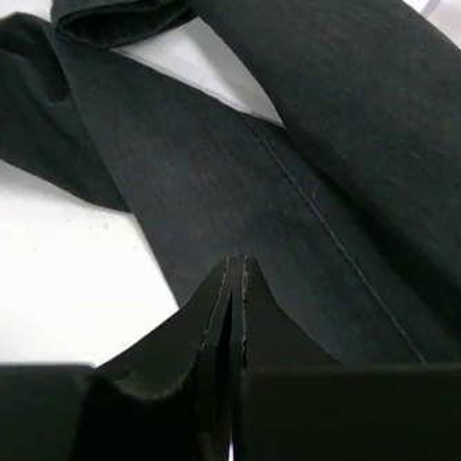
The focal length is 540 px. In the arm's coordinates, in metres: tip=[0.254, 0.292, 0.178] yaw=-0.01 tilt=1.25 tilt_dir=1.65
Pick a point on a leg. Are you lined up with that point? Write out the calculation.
Leg: pixel (391, 102)
Where the gripper would land if lowered straight down: (319, 335)
Offset right in the picture ≈ 0.048 m
Offset up in the picture ≈ 0.094 m
Picture right, in the arm's axes = (cos(yaw), sin(yaw)) = (cos(-0.01), sin(-0.01)) = (1.000, -0.010)
Picture up, in the arm's axes = (-sin(yaw), cos(yaw)) = (0.010, 1.000)
Move = offset right · picture right + offset up · picture up = 0.048 · (1.000, -0.010) + 0.094 · (0.010, 1.000) = (0.049, 0.094) m
Goal = tip + move = (0.254, 0.292) + (0.049, 0.094) = (0.303, 0.386) m
Distance to move = √(0.049² + 0.094²) = 0.106 m
Lined up (within 0.02 m)? 0.106 ≥ 0.02, so no
